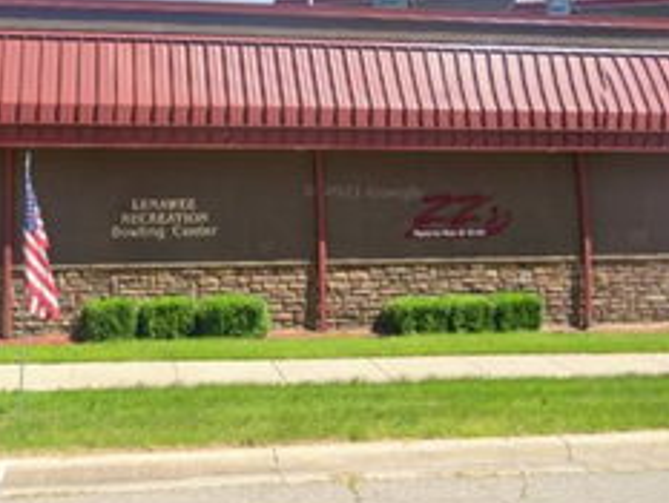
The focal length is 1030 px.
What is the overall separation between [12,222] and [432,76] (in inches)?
240

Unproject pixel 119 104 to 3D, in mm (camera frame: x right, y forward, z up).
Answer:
(-2759, 12785, 1863)

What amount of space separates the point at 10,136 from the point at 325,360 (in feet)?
15.8

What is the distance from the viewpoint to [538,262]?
50.6 feet

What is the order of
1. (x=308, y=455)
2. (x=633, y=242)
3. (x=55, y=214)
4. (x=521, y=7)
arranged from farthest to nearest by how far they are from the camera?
(x=521, y=7), (x=633, y=242), (x=55, y=214), (x=308, y=455)

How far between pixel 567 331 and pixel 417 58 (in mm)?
4299

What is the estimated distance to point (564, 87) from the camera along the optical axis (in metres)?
15.0

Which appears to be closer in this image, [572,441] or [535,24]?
[572,441]

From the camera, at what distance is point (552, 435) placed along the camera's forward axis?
322 inches

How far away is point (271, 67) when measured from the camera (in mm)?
13906

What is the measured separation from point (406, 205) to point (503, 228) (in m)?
1.54

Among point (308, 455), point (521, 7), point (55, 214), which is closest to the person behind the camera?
point (308, 455)

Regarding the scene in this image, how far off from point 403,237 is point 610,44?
427 centimetres

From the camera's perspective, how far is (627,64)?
1561cm

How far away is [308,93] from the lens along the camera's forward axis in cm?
1375

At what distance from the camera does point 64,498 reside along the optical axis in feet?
21.4

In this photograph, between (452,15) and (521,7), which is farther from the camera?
(521,7)

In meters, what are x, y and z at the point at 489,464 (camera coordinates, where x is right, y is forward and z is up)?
(1.08, 7.72, -1.53)

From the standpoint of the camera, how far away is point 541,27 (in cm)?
1545

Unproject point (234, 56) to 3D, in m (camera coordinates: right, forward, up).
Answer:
(-1.40, 13.89, 2.67)

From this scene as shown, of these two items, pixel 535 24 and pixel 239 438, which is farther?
pixel 535 24

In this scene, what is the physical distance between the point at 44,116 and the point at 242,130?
8.42 ft

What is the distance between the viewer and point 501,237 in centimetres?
1547
